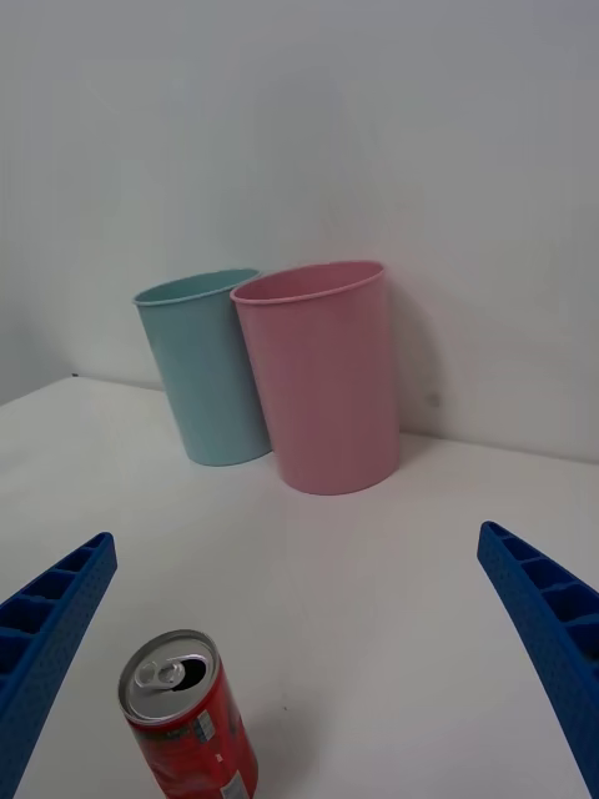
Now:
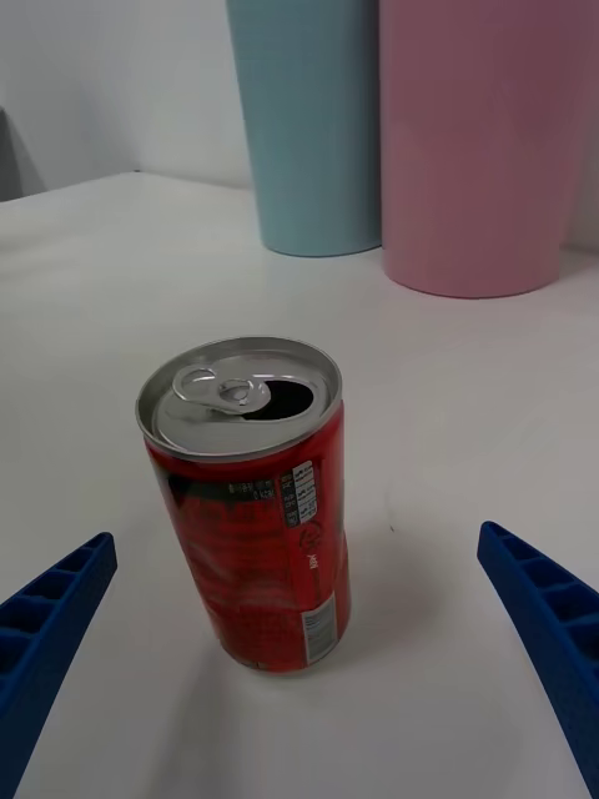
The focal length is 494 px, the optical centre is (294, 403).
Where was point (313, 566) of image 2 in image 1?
[220, 760]
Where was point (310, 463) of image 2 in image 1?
[205, 711]
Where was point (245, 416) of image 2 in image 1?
[173, 689]
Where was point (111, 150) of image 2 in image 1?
[47, 357]
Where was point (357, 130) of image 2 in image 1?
[241, 379]
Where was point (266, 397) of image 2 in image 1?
[182, 673]
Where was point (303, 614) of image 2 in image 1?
[221, 789]
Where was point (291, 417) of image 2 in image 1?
[194, 686]
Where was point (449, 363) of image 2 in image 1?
[323, 560]
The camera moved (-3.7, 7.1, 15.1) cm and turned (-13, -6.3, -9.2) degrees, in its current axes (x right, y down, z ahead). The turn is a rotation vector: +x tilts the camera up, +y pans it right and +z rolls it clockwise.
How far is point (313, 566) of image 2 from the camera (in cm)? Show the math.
Same point in image 1: (220, 760)
Lens distortion: too large to triangulate
Depth by eye ≈ 13.2 cm
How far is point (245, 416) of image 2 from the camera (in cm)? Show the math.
Same point in image 1: (173, 689)
Lens distortion: small
Without the rotation = (173, 689) rotated by (13, 6.3, 9.2) degrees = (207, 535)
Disparity in y = 535 - 416 = 119 px
Pixels from centre = 535 - 403 = 132 px
Depth = (focal length · move down - pixels from centre · move ahead) / disparity = (494 · 7.1 - 132 · 15.1) / 119 = (3507.4 - 1993.2) / 119 = 1514.2 / 119 = 12.7 cm
